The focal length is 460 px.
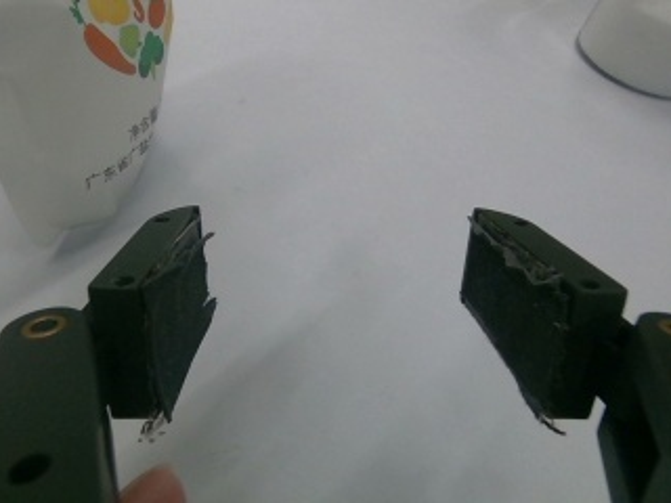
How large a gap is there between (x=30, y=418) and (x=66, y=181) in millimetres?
101

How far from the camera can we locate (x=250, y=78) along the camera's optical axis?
8.68 inches

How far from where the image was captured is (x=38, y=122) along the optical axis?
118 millimetres

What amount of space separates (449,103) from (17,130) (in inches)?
7.49

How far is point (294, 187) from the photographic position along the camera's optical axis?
0.183 m

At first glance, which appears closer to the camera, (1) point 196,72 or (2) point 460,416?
(2) point 460,416

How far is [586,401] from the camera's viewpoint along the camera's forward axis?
0.080 meters

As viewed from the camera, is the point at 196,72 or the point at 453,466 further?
the point at 196,72

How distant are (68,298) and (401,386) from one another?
0.109 metres

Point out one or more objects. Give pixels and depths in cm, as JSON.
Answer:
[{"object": "bag", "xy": [66, 103], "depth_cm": 12.0}, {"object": "jar", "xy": [669, 40], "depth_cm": 24.3}]

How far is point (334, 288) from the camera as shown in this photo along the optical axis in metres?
0.158

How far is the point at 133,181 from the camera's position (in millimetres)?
163

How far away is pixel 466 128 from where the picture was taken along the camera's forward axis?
0.224 m

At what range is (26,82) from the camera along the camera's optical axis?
0.109 meters

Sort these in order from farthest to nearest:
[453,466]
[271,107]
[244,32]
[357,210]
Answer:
[244,32] > [271,107] > [357,210] > [453,466]

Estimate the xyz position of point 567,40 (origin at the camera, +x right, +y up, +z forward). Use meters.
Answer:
(0.144, 0.132, 0.292)

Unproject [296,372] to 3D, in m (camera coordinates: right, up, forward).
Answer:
(-0.012, -0.037, 0.138)

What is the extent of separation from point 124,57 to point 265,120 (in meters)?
0.080
